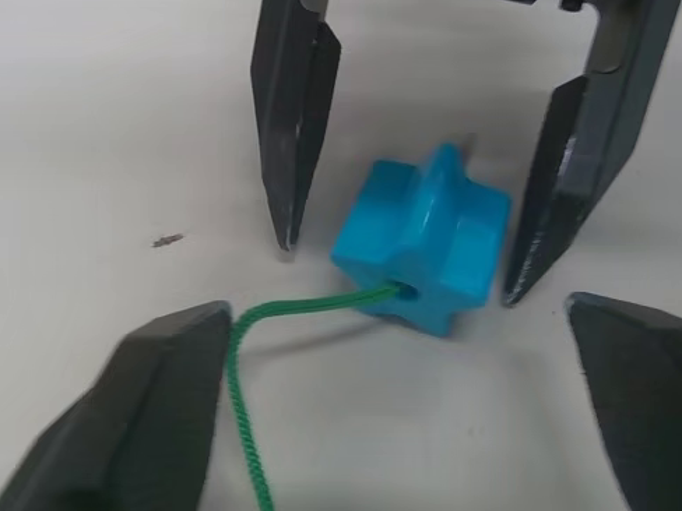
What's the 3D distance the surface at (329, 300) to the surface at (178, 356) (centimeters)? Tell me briefly. About 4 cm.
What's the 3D distance the surface at (636, 510) to the surface at (491, 503) (centimeters)? Tell me briefly. About 3 cm.
What's the 3D distance the surface at (194, 501) to the surface at (285, 222) (centimeters)? Tell me briefly. About 6 cm.
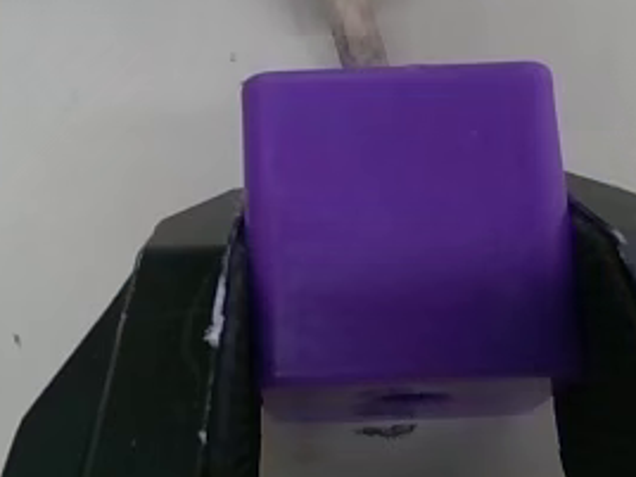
What's the 3D distance the surface at (352, 179) to the surface at (601, 255) (centimeters)? Tell me briefly. About 2 cm.
What's the 3D distance the surface at (589, 274) to the surface at (380, 58) (centimeters)? Tell me briefly. About 4 cm.
What's the 3D distance the surface at (145, 321) to the surface at (10, 79) (centimeters)? Tell me briefly. About 6 cm.
